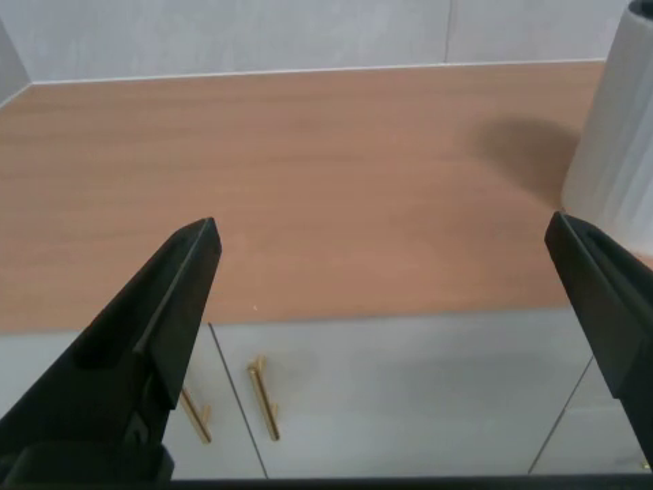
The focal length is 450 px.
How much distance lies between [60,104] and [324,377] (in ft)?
2.190

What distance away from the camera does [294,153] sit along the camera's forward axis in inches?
23.90

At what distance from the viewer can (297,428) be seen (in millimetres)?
569

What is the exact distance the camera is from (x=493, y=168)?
55.5 centimetres

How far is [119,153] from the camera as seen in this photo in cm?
63.6

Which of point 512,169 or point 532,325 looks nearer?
point 532,325

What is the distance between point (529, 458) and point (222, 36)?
2.943ft

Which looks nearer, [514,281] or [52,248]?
[514,281]

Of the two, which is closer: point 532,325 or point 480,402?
point 532,325

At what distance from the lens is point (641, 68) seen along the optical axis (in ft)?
1.149

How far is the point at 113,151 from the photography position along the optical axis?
0.636 m

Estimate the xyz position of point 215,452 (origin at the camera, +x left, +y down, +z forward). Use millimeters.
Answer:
(152, 286, 614)

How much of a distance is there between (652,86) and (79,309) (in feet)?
1.733

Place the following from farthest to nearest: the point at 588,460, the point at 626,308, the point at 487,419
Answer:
the point at 588,460
the point at 487,419
the point at 626,308

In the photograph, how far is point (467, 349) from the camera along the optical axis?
0.455 meters

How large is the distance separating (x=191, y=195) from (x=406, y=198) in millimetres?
255

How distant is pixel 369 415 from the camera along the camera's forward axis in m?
0.552

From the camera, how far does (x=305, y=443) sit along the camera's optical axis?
1.970ft

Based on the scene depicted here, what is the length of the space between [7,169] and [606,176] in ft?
2.382

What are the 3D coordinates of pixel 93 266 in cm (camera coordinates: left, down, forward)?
(23.2, 2.1, 45.3)

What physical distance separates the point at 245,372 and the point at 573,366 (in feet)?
1.218

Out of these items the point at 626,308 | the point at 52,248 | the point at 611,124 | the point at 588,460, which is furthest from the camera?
the point at 588,460

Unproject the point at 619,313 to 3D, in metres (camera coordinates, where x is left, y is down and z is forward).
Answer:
(-0.063, 0.015, 0.090)
